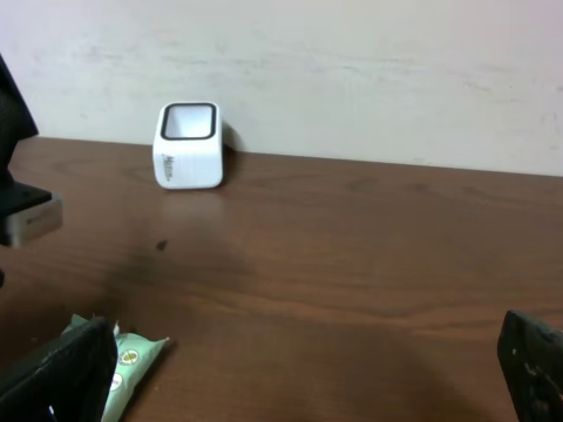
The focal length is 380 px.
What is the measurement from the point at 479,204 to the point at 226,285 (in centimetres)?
33.8

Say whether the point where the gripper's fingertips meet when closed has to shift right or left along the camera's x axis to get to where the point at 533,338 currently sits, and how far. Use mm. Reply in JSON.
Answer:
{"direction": "right", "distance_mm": 50}

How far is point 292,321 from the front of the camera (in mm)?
315

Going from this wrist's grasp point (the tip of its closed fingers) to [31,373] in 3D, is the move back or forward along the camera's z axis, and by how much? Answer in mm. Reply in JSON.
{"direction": "back", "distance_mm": 25}

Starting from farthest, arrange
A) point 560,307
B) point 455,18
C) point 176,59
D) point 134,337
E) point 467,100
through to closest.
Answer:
point 176,59
point 467,100
point 455,18
point 560,307
point 134,337

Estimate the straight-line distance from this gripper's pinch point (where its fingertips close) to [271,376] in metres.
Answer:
0.20

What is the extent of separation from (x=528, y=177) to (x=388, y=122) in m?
0.22

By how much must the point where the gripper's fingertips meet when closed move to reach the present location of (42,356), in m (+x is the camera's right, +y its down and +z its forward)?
(-0.050, -0.007, -0.021)

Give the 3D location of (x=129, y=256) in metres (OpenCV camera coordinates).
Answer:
(-0.153, 0.046, 0.394)

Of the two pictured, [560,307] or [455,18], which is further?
[455,18]

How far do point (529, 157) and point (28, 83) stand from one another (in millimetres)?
797

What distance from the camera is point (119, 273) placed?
0.37 meters

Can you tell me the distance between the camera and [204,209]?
472 millimetres

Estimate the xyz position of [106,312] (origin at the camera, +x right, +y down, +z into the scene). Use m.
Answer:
(-0.147, 0.086, 0.327)

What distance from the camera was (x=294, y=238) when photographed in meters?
0.42

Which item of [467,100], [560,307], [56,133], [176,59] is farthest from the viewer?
[56,133]

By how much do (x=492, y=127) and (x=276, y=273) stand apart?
39.5 centimetres

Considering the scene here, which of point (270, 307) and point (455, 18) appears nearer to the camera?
point (270, 307)

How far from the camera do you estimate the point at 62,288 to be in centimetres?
35.4

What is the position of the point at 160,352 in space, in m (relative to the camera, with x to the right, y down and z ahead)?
(-0.091, 0.107, 0.292)

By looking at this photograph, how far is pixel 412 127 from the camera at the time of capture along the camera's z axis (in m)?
0.55

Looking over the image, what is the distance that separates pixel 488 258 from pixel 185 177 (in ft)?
1.21

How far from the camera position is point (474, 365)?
0.28 m

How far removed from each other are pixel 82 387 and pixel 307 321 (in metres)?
0.24

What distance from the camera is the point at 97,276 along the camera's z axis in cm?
36.8

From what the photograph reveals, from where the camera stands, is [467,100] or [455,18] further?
[467,100]

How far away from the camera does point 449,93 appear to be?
1.707ft
